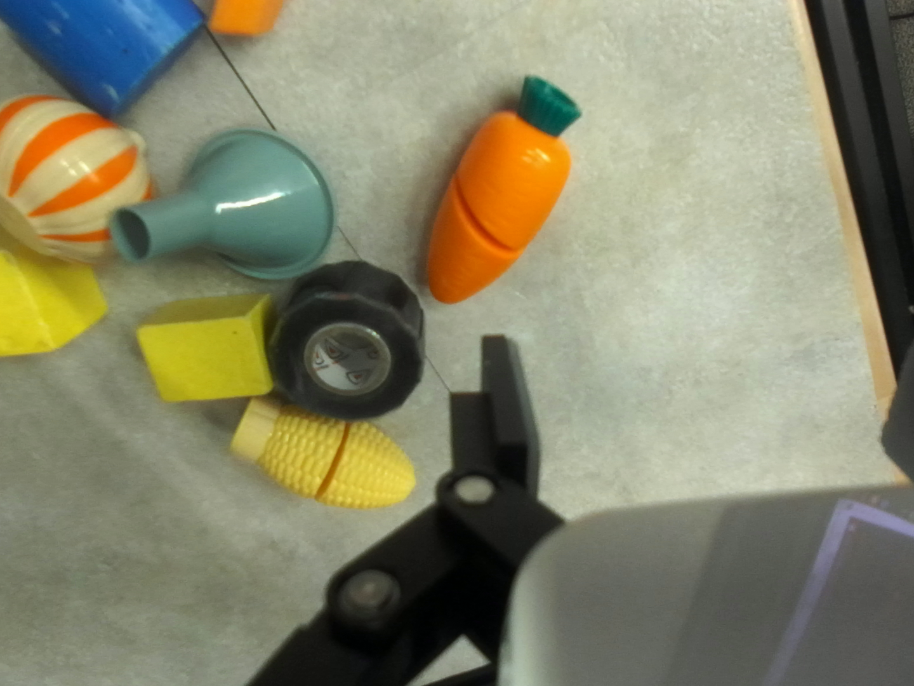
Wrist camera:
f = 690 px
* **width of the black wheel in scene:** 54mm
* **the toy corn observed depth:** 267mm
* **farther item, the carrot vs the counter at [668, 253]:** The counter
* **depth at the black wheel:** 244mm
